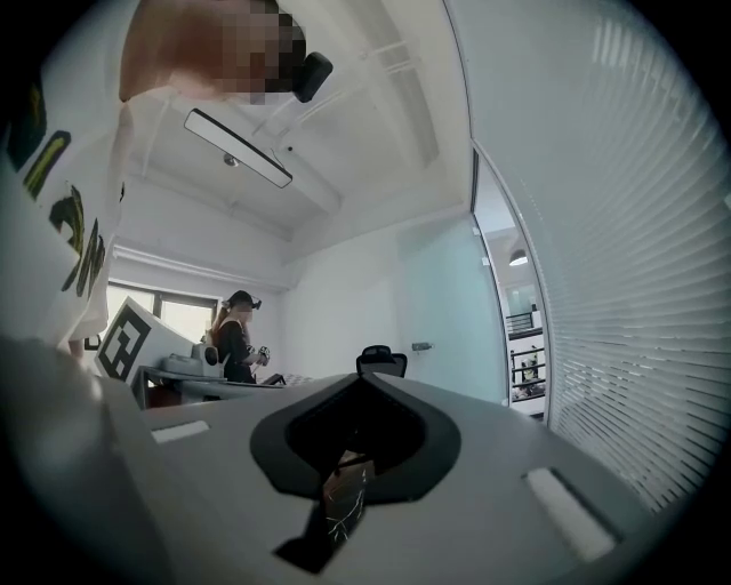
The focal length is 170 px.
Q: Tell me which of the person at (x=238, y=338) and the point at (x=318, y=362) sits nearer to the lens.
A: the person at (x=238, y=338)
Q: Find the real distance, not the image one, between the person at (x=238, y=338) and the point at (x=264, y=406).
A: 1.54 metres
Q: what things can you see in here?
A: two people, a ceiling light, an office chair, a window, a board with a black and white marker, a glass partition with blinds, and a dark gripper part up front.
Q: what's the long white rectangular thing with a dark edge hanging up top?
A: a ceiling light
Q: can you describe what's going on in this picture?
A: it's a fisheye view of a white office-like room, with one person leaning in close at the upper left and another in dark clothes and headgear standing by a table in the back.
